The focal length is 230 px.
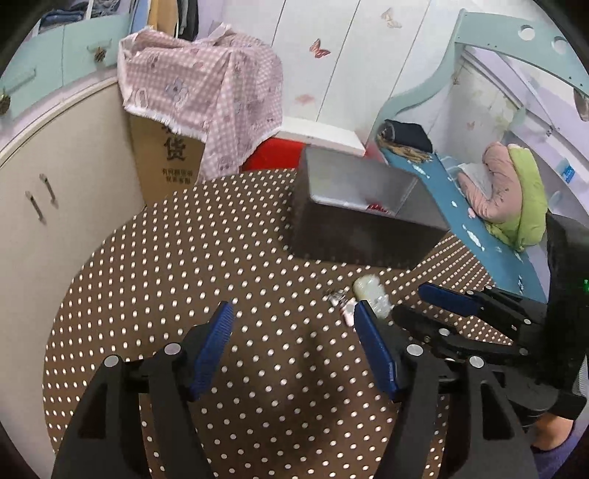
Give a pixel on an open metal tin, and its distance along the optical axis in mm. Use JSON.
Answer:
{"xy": [361, 236], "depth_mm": 186}

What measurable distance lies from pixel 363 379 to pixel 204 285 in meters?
0.146

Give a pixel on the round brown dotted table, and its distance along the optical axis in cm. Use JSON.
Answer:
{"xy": [184, 258], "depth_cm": 18.2}

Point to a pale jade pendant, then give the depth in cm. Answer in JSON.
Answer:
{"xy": [370, 291], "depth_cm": 19.4}

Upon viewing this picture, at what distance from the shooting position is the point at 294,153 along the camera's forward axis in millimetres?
1176

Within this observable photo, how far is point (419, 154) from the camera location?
1.181 m

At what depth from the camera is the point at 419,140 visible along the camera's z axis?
1.140m

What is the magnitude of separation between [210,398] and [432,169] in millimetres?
1585

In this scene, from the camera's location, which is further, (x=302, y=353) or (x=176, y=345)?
(x=302, y=353)

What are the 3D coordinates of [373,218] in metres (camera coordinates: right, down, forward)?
(0.060, -0.022, 0.169)

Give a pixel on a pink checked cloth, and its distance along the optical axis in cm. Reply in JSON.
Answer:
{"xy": [206, 85], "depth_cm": 52.8}

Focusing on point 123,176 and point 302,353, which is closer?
point 302,353

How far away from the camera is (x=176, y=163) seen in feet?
2.633

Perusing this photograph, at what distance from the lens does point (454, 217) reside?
92.9 cm

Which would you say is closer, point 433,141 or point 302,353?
point 302,353

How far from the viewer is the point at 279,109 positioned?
109.9cm

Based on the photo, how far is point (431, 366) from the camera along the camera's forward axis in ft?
0.198

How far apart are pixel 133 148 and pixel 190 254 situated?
918mm

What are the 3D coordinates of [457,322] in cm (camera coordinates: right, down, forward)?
(18.2, 8.5, 19.9)

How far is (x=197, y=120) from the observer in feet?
1.951

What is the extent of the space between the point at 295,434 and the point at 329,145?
1289 mm
